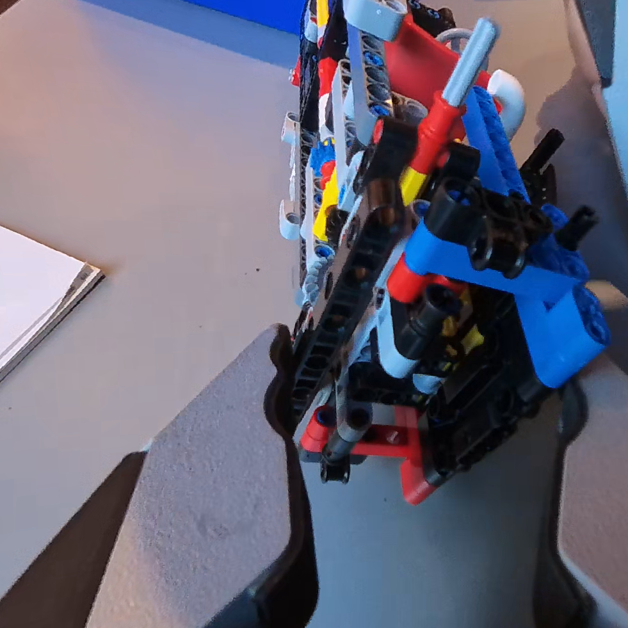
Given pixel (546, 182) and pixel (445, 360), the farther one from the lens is pixel (546, 182).
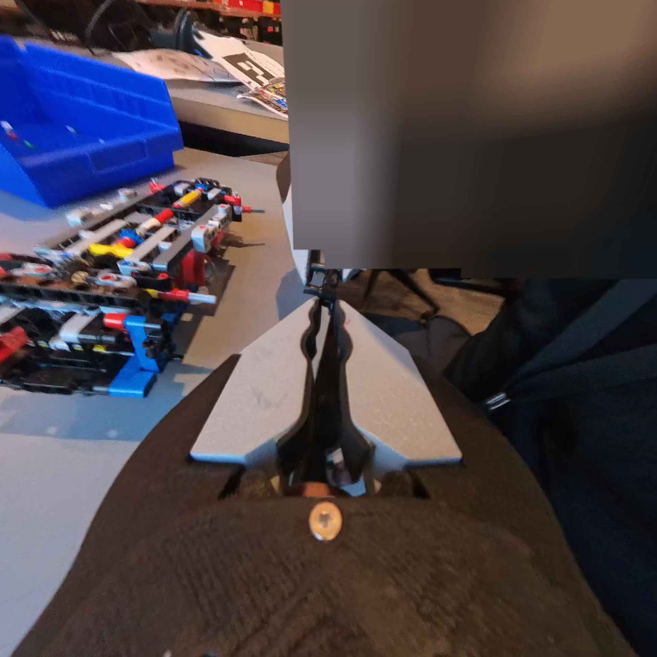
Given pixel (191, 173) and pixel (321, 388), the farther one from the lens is pixel (191, 173).
